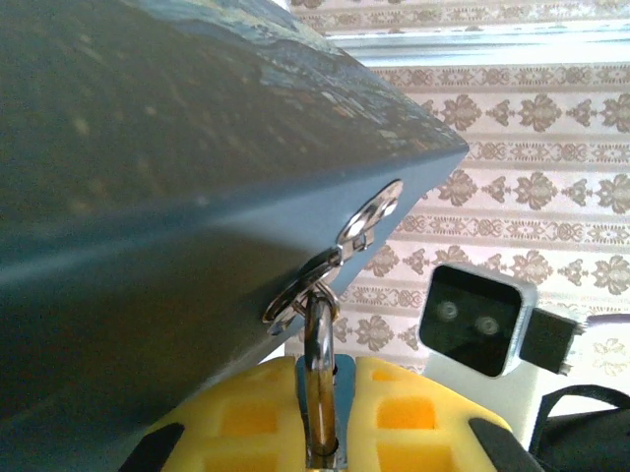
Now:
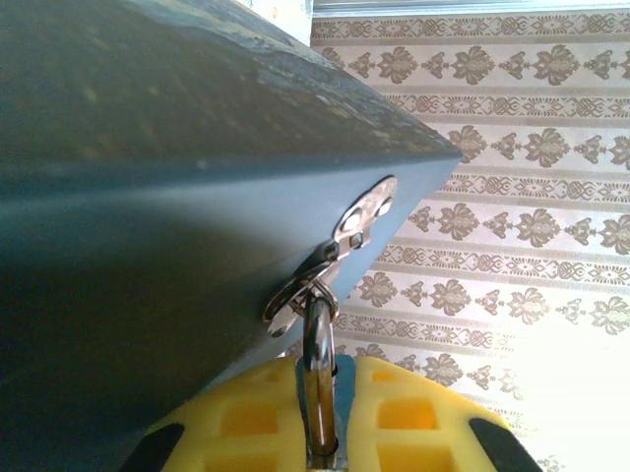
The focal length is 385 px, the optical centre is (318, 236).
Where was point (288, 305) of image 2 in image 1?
on the gripper
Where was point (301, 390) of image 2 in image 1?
on the gripper
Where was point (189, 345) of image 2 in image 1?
on the gripper
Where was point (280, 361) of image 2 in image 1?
on the gripper
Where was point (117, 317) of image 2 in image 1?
on the gripper
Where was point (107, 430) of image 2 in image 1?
on the gripper
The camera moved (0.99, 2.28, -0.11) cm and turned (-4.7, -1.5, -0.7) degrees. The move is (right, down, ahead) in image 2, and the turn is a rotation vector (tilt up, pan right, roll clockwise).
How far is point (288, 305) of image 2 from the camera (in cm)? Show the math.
Same point in image 1: it moves with the camera, so can't triangulate
Depth by eye ≈ 8.5 cm
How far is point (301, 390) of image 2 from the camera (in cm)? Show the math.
Same point in image 1: it moves with the camera, so can't triangulate
Depth by eye ≈ 7.3 cm
